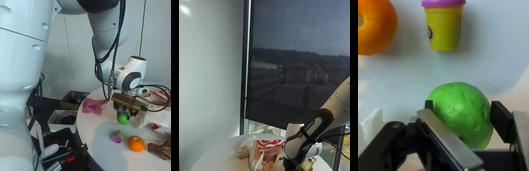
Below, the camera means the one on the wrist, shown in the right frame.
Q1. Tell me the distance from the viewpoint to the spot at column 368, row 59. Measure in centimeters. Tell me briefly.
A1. Maybe 23 cm.

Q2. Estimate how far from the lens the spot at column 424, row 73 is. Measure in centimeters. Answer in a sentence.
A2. It's roughly 26 cm from the lens.

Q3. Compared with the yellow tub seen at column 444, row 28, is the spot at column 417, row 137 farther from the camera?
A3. Nope.

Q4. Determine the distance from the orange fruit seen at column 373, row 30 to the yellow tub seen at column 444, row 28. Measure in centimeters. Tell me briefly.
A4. Close to 8 cm.

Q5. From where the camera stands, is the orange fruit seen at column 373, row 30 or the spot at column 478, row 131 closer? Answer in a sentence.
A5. The spot at column 478, row 131 is the nearer one.

